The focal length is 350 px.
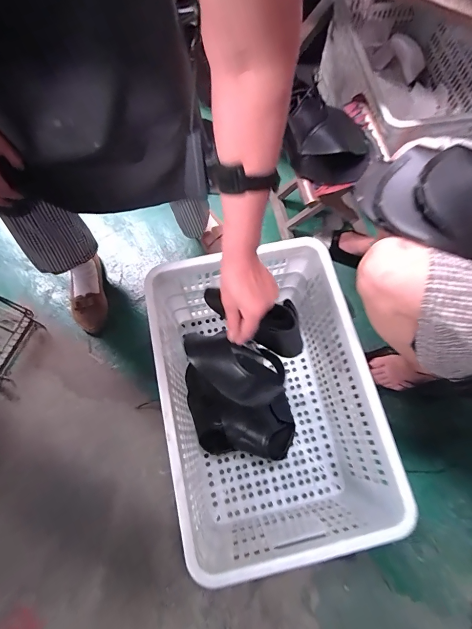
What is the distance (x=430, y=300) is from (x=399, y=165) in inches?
8.15

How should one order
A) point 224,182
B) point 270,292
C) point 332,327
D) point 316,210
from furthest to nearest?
point 316,210, point 332,327, point 270,292, point 224,182

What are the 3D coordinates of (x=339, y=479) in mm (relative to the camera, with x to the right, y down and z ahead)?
(236, 377, 805)

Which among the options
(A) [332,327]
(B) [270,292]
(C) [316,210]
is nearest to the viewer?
(B) [270,292]

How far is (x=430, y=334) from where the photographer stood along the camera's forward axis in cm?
51.0

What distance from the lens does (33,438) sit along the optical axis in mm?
835

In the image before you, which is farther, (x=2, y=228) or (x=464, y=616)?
(x=2, y=228)

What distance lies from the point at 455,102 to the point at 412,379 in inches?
32.51

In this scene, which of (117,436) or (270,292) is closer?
(270,292)

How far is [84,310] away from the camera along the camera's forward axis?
0.895 meters

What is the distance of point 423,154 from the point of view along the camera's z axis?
50.7 centimetres

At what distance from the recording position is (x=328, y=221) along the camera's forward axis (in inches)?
40.02

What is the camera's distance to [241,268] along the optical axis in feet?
1.489

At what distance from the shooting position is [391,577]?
760mm

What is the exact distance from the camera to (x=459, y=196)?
1.591ft

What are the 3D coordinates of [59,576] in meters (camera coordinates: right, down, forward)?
(-0.366, 0.545, 0.731)

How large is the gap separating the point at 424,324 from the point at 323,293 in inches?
9.46

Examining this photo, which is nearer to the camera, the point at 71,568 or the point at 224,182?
the point at 224,182

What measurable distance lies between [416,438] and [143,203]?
0.791 metres

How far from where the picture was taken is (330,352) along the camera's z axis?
28.76 inches

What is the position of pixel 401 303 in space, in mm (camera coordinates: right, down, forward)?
(238, -17, 508)

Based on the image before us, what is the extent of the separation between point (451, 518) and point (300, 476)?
34.2 cm

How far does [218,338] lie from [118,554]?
55.6 centimetres
